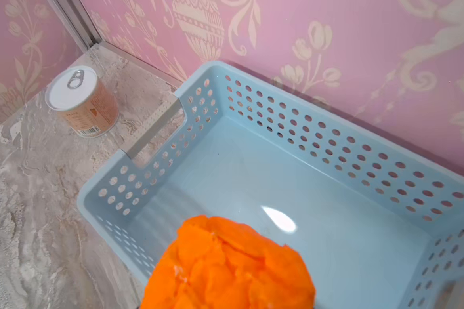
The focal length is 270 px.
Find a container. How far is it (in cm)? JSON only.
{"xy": [77, 96], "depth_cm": 36.7}
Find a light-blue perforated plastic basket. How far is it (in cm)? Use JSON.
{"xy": [394, 229], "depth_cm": 27.8}
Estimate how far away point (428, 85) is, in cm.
21.2
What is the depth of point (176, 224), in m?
0.317
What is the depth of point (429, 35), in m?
0.188
